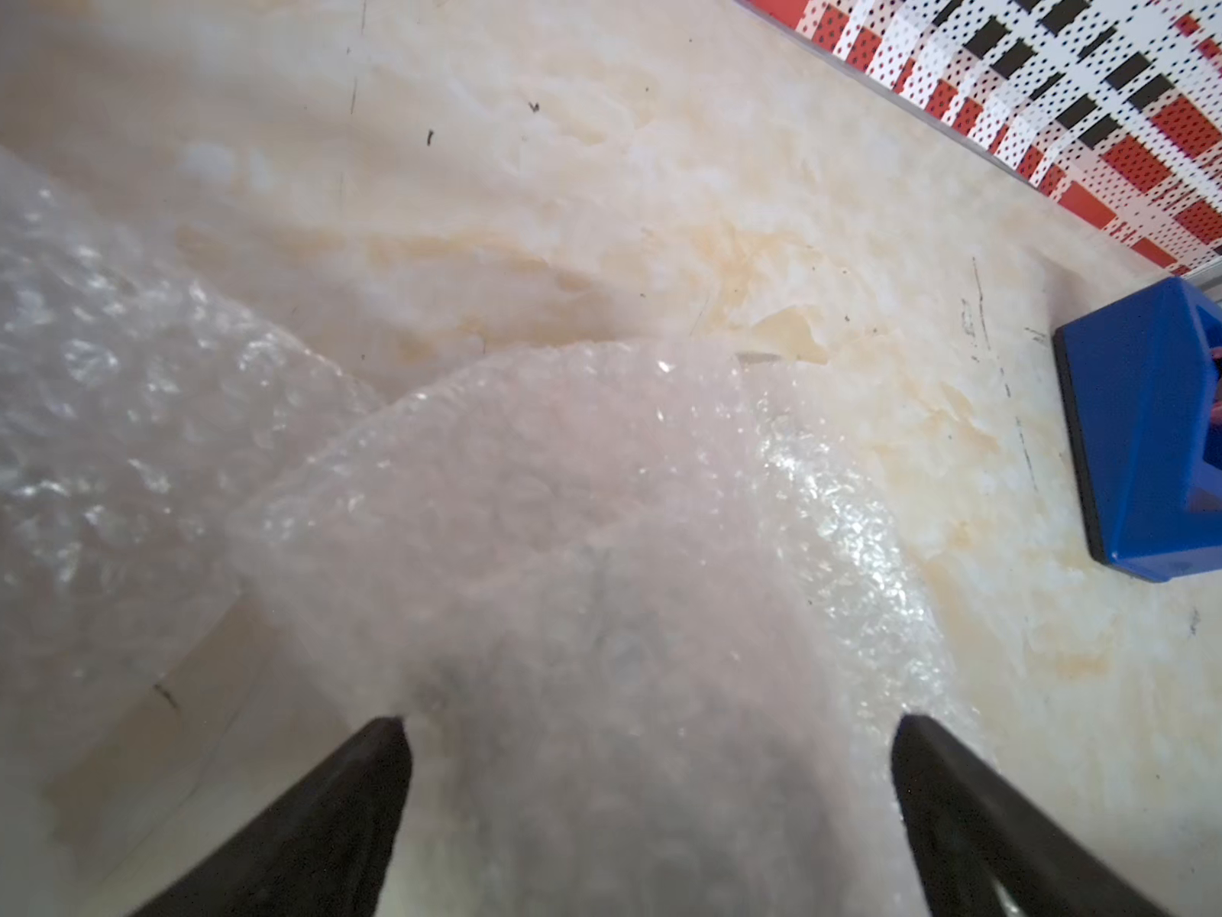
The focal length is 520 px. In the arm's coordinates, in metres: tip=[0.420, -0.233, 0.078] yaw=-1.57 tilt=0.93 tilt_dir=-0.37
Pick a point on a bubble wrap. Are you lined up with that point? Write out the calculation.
Bubble wrap: pixel (113, 403)
Going straight down, the gripper lands at: (549, 718)
Error right in the image ≈ -0.095 m
Error up in the image ≈ 0.052 m
Image right, in the arm's axes = (cos(yaw), sin(yaw)) = (cos(-1.57), sin(-1.57)) = (0.001, -1.000)
Image up, in the arm's axes = (-sin(yaw), cos(yaw)) = (1.000, 0.001)
Move = error right × image right + error up × image up = -0.095 × (0.001, -1.000) + 0.052 × (1.000, 0.001) = (0.052, 0.095) m
Goal = tip + move = (0.420, -0.233) + (0.052, 0.095) = (0.472, -0.138) m
Length of the move = √(0.052² + 0.095²) = 0.108 m
Lined up (within 0.02 m)? 0.108 ≥ 0.02, so no
